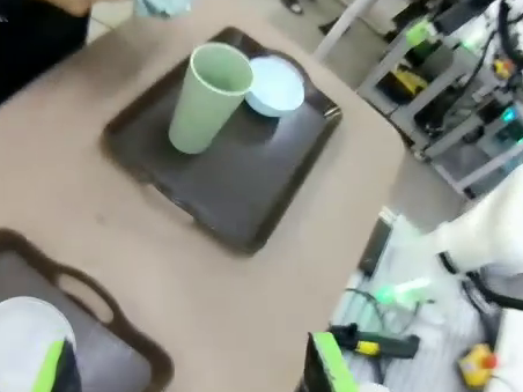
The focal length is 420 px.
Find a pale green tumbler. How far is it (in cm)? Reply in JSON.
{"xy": [208, 87], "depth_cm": 48.7}
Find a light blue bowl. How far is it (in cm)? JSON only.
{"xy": [274, 94], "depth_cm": 68.0}
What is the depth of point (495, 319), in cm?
96.0
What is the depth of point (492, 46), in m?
1.755
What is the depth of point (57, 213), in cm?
53.4
